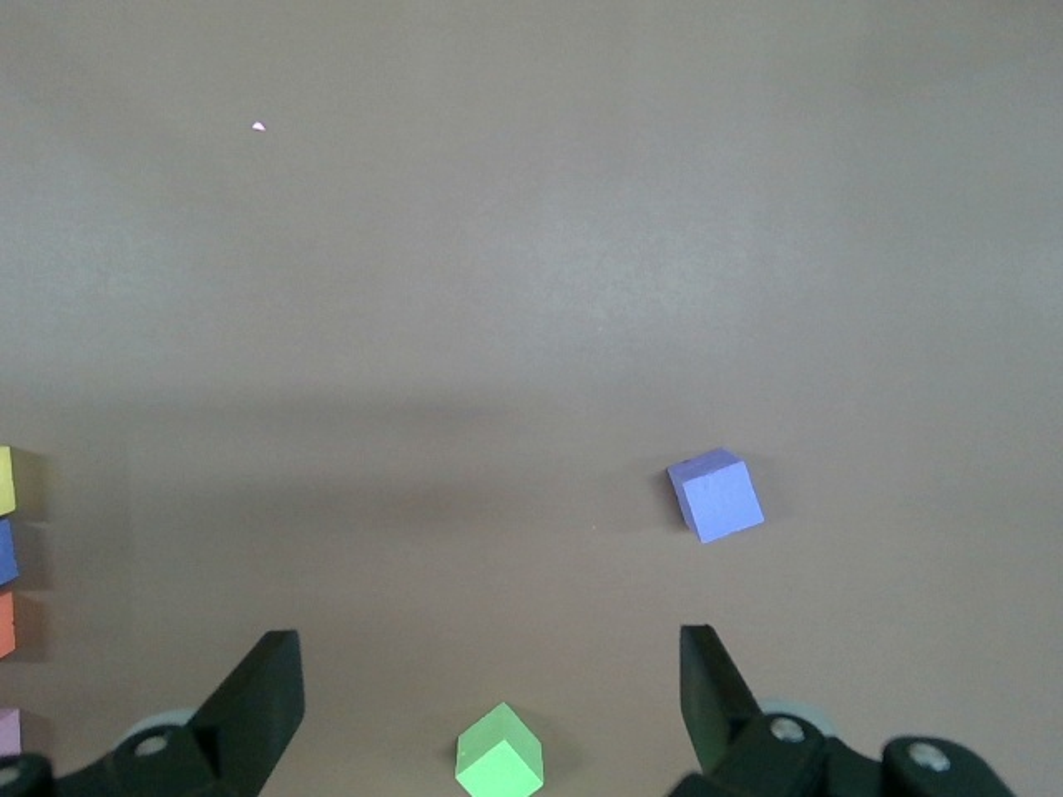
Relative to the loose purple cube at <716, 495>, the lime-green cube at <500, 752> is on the left in the image.
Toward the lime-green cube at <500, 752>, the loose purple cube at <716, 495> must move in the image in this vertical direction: down.
